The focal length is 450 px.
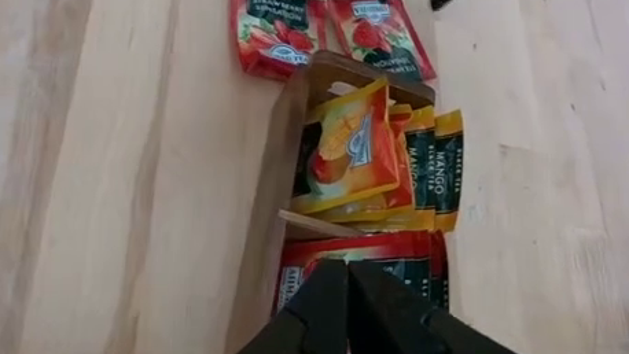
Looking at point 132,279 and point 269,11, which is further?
point 269,11

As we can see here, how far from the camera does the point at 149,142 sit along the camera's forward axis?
23.6cm

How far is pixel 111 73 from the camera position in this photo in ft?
0.79

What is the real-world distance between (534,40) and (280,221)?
1.017 ft

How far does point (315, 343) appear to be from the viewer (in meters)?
0.06

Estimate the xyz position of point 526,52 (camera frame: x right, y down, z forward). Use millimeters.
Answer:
(176, -103, 379)

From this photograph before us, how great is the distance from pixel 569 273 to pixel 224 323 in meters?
0.24

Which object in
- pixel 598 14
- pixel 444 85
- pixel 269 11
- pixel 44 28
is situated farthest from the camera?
pixel 598 14

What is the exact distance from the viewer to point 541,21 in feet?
1.32

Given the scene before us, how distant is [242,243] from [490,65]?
0.812ft

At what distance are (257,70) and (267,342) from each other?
22.8 cm

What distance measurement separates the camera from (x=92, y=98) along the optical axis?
0.763ft

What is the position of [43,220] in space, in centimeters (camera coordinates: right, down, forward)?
(-12.8, 2.0, 20.4)

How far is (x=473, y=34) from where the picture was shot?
0.36 m

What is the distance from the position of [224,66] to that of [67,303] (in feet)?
0.51

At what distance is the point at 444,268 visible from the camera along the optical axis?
18.2 centimetres

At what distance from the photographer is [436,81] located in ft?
1.08

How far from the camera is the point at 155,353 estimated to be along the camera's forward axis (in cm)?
20.3

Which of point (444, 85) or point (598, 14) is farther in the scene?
point (598, 14)

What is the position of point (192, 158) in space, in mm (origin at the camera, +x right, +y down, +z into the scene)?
(-66, -10, 242)

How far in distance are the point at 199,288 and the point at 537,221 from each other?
23.9cm

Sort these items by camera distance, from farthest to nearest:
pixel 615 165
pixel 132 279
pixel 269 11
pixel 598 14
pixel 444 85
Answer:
pixel 598 14 > pixel 615 165 > pixel 444 85 > pixel 269 11 > pixel 132 279
